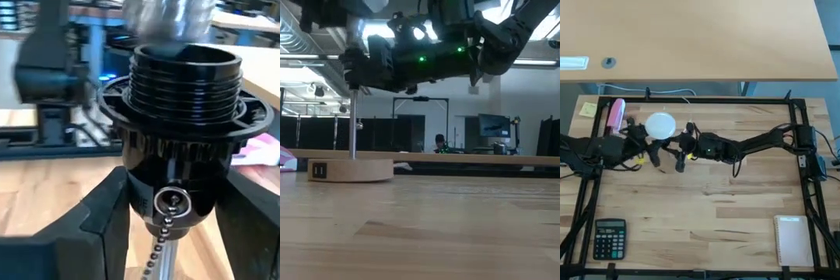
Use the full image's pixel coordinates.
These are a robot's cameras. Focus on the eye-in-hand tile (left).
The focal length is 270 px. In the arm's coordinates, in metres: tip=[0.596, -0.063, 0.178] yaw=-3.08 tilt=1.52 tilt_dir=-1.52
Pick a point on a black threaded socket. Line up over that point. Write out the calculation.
Black threaded socket: at (186, 97)
Where the gripper would land: (173, 174)
Offset right in the picture ≈ -0.003 m
Offset up in the picture ≈ -0.021 m (as if seen from straight overhead; perspective puts the point's pixel above the landing spot)
Picture right, in the arm's axes = (cos(yaw), sin(yaw)) = (cos(-3.08), sin(-3.08)) = (-0.998, -0.062)
Picture up, in the arm's axes = (-sin(yaw), cos(yaw)) = (0.062, -0.998)
Move = offset right × picture right + offset up × picture up = -0.003 × (-0.998, -0.062) + (-0.021) × (0.062, -0.998) = (0.002, 0.021) m
Goal = tip + move = (0.596, -0.063) + (0.002, 0.021) = (0.598, -0.042) m
Length of the move = √(0.002² + 0.021²) = 0.021 m
Lined up before moving (within 0.02 m)? 0.021 ≥ 0.02, so no
